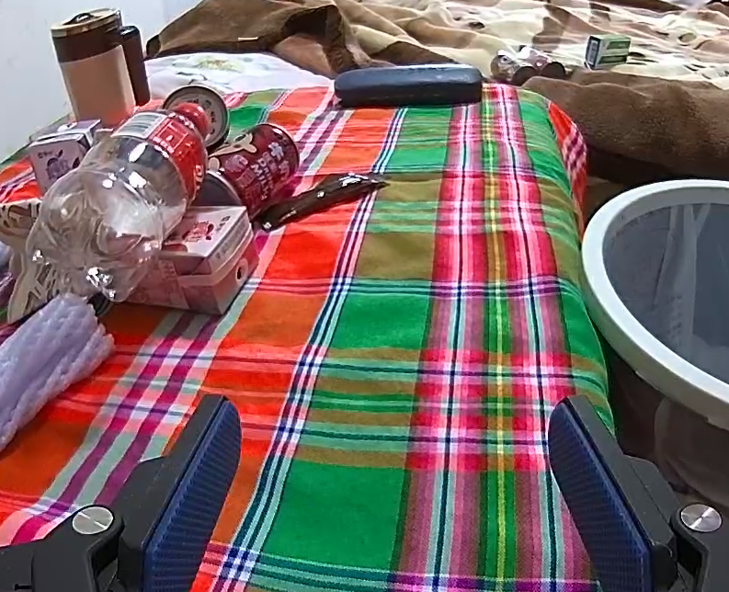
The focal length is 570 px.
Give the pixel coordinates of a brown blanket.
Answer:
(725, 88)

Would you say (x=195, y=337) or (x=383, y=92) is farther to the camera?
(x=383, y=92)

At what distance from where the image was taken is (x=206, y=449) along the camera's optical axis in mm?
99

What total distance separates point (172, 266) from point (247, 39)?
0.890 meters

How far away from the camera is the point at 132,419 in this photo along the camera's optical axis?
0.225 metres

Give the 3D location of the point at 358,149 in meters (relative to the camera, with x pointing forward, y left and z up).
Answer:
(0.446, 0.005, 0.117)

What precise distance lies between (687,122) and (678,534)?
2.371 ft

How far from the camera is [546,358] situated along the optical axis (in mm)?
234

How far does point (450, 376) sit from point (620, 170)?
0.563 meters

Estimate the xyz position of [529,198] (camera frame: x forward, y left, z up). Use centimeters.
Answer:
(34.7, -10.5, 6.2)

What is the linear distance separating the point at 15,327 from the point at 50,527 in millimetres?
166

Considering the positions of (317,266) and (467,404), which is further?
(317,266)

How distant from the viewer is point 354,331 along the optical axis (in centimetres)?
26.3

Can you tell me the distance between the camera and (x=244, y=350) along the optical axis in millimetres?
256

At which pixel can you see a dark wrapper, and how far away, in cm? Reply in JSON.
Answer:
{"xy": [325, 194], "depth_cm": 36.5}

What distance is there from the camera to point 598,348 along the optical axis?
0.805 feet

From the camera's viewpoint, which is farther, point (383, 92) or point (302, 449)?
point (383, 92)

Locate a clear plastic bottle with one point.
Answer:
(119, 208)

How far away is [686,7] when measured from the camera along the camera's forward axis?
1474 mm

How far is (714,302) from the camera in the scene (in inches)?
14.88
